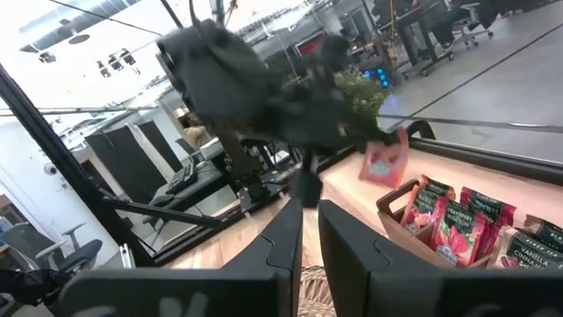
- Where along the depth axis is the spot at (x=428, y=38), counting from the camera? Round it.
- 4.0 m.
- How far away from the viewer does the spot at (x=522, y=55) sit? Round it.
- 3.1 m.
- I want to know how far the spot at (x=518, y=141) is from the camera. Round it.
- 1.9 m.
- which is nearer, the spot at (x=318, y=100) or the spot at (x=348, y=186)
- The spot at (x=318, y=100).
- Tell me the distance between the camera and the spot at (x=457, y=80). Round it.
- 3.3 m.
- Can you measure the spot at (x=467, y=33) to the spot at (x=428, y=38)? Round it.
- 0.5 m.
